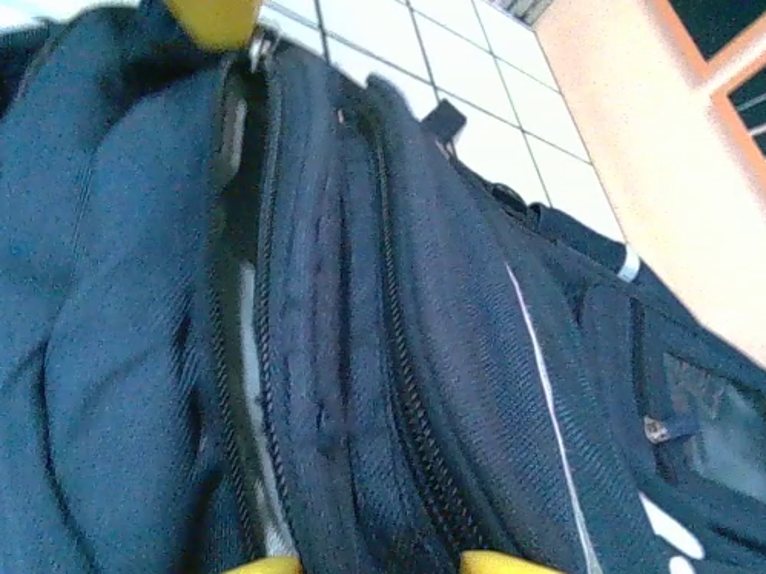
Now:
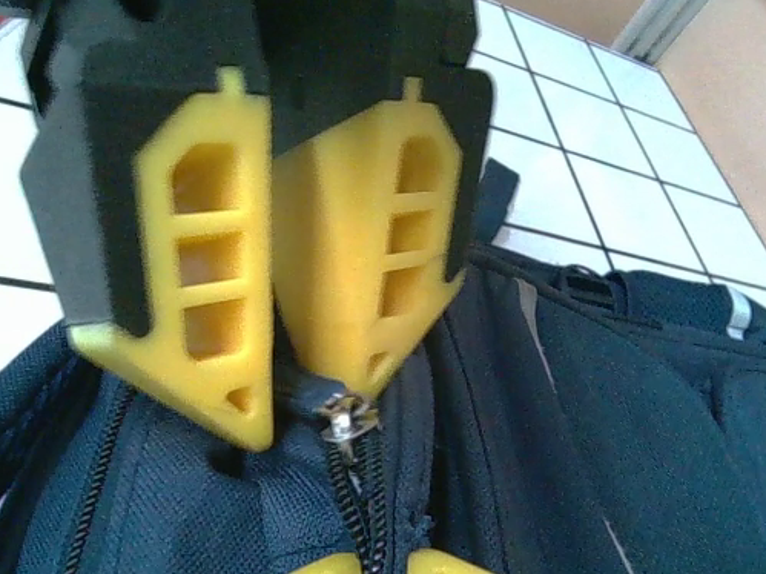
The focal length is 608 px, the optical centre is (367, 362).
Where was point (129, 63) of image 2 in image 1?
out of view
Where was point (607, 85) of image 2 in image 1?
[483, 35]
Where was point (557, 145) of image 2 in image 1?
[429, 80]
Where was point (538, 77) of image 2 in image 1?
[416, 14]
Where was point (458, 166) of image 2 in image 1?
moved
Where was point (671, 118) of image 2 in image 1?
[539, 76]
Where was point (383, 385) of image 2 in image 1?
moved
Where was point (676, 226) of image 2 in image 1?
[532, 172]
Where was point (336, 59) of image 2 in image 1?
out of view
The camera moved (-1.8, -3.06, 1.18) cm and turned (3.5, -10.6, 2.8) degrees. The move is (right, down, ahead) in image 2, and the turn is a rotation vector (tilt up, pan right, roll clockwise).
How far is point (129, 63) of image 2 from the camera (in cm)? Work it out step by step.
Same point in image 1: out of view, so can't triangulate
Depth ≈ 7.5 cm
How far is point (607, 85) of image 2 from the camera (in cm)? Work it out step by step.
Same point in image 1: (483, 35)
Lens distortion: small
Corrected for the turn = (483, 35) rotated by (-3.5, 10.6, -2.8) degrees = (584, 58)
Parallax in y = 58 - 85 = -27 px
Pixels from centre = 58 - 362 = -304 px
Depth = (focal length × move down - pixels from centre × move ahead) / parallax = (608 × (-3.06) - (-304) × 1.18) / (-27) = (-1860.48 - (-358.72)) / (-27) = -1501.76 / (-27) = 55.6 cm
